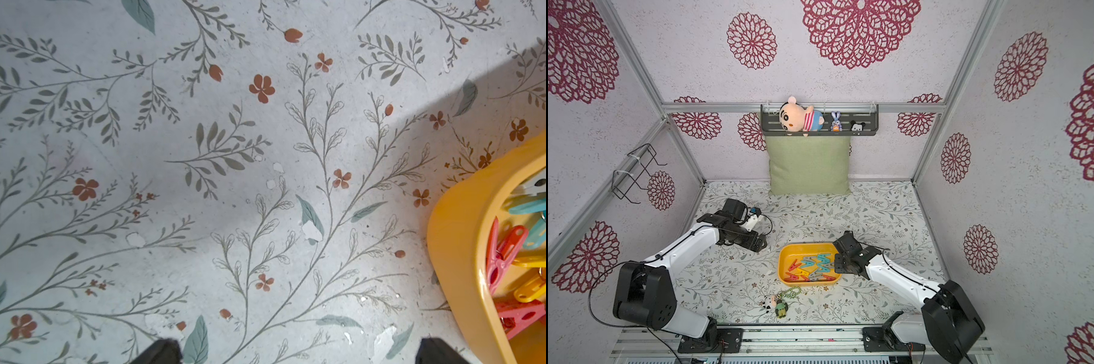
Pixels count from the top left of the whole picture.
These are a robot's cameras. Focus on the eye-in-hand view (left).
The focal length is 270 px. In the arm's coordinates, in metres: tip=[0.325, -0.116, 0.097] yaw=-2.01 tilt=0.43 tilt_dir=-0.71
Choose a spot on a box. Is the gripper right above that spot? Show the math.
Box: pixel (462, 230)
Spot straight below the gripper: (294, 271)
Error right in the picture ≈ 0.091 m
Error up in the picture ≈ 0.033 m
Picture right, in the arm's axes = (cos(yaw), sin(yaw)) = (cos(-2.01), sin(-2.01)) = (-0.425, -0.905)
Picture up, in the arm's axes = (-sin(yaw), cos(yaw)) = (0.905, -0.425)
Move = error right * picture right + error up * picture up = 0.091 * (-0.425, -0.905) + 0.033 * (0.905, -0.425) = (-0.009, -0.096) m
Target = tip + move = (0.325, -0.116) + (-0.009, -0.096) = (0.316, -0.212) m
Length of the move = sqrt((-0.009)^2 + (-0.096)^2) = 0.096 m
Lined up (within 0.02 m)? 0.096 >= 0.02, so no
